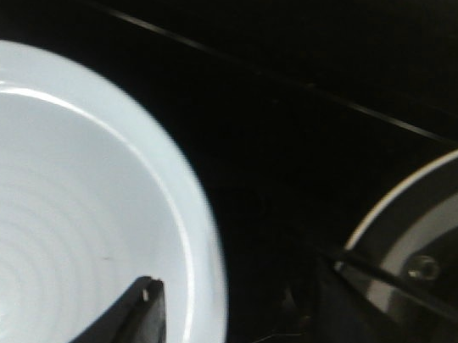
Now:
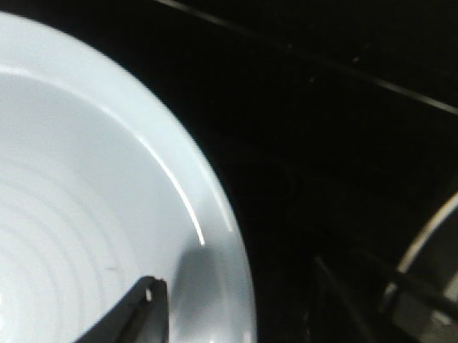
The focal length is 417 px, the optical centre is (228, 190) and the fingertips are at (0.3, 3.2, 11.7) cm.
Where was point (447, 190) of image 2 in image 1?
[381, 191]
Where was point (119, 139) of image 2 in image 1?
[114, 149]
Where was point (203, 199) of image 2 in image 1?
[189, 202]
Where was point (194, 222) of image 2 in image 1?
[180, 221]
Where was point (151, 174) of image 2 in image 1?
[143, 180]
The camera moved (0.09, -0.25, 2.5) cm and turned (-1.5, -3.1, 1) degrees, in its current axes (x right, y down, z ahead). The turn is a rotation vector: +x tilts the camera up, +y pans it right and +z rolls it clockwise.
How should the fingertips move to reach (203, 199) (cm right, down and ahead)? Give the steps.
Same point in image 1: (189, 202)
Lens distortion: small
Corrected for the turn = (189, 202) rotated by (1.5, 3.1, -1) degrees = (212, 192)
Parallax in x = 212 - 203 = 9 px, too small to triangulate
Depth by eye ≈ 11.8 cm
Right of the camera = (x - centre x) * depth / focal length = (203 - 228) * 11.8 / 417 = -0.7 cm
Down from the camera = (y - centre y) * depth / focal length = (199 - 190) * 11.8 / 417 = 0.3 cm
From the fingertips = (right, down, depth) - fingertips = (-0.7, 0.3, 11.8) - (0.3, 3.2, 11.7) = (-1.0, -2.9, 0.1) cm
Is that point where the fingertips would close? no
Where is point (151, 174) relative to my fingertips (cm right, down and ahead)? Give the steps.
Same point in image 1: (143, 180)
Lens distortion: small
Corrected for the turn = (143, 180) rotated by (1.5, 3.1, -1) degrees = (166, 170)
Parallax in x = 166 - 151 = 15 px
Pixels from centre = 166 - 228 = -62 px
Depth = (focal length * move right - pixels from centre * move ahead) / parallax = (417 * 0.09 - (-62) * 2.5) / 15 = (37.53 - (-155)) / 15 = 192.53 / 15 = 12.8 cm
Right of the camera = (x - centre x) * depth / focal length = (151 - 228) * 12.8 / 417 = -2.4 cm
Down from the camera = (y - centre y) * depth / focal length = (174 - 190) * 12.8 / 417 = -0.5 cm
From the fingertips = (right, down, depth) - fingertips = (-2.4, -0.5, 12.8) - (0.3, 3.2, 11.7) = (-2.7, -3.7, 1.1) cm
Is that point where the fingertips would close? no
